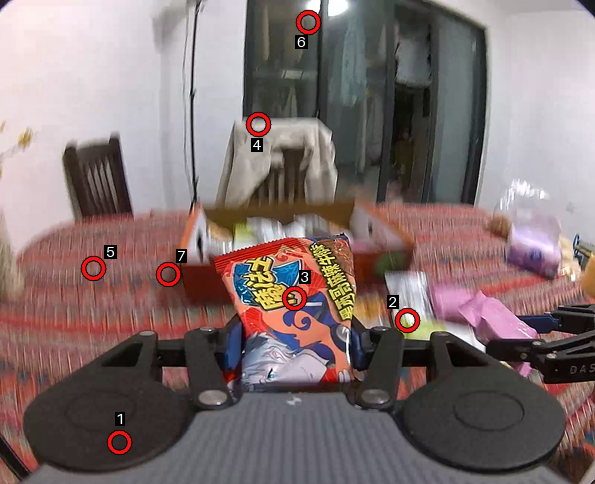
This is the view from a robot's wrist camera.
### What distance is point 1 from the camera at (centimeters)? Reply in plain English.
3.7 centimetres, roughly.

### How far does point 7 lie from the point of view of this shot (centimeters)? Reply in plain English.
Around 40.6 centimetres.

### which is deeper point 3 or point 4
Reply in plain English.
Point 4 is more distant.

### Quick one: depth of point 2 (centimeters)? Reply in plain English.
Roughly 29.7 centimetres.

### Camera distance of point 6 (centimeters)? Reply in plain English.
Point 6 sits about 173.6 centimetres away.

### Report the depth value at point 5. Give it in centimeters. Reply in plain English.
Around 40.1 centimetres.

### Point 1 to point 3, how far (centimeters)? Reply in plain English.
~9.3 centimetres

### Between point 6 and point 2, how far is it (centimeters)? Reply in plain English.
That's roughly 242.6 centimetres.

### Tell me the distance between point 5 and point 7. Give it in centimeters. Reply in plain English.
roughly 16.2 centimetres

